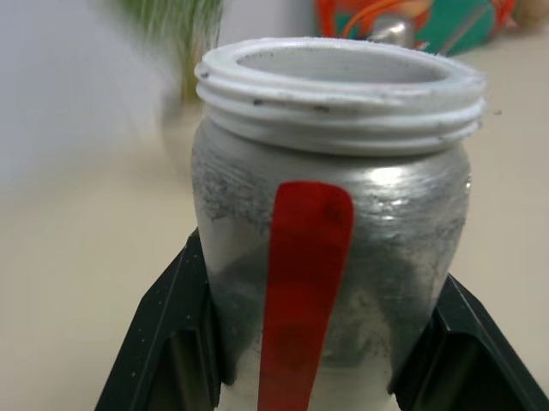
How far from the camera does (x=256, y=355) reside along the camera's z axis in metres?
0.061

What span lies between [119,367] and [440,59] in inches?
3.20

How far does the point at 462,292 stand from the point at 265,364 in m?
0.041

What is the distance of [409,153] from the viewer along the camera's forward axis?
0.174ft

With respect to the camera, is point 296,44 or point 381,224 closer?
point 381,224

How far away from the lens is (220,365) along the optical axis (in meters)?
0.070

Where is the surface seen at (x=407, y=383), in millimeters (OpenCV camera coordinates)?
(27, 35, 67)

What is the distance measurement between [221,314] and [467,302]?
0.154 feet

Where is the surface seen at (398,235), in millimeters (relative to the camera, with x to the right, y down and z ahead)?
(19, 5, 53)

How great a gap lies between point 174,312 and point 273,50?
56 millimetres

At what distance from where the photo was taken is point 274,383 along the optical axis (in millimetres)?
62

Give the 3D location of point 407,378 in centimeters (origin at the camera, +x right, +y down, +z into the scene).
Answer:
(2.6, 3.4, 6.6)

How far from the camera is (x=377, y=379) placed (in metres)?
0.064

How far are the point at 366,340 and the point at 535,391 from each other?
29mm

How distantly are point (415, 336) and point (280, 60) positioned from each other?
6.1 cm

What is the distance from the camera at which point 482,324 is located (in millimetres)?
61

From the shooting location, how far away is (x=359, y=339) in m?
0.057

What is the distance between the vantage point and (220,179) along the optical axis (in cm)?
5.6

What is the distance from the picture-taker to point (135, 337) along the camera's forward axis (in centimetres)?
5.7
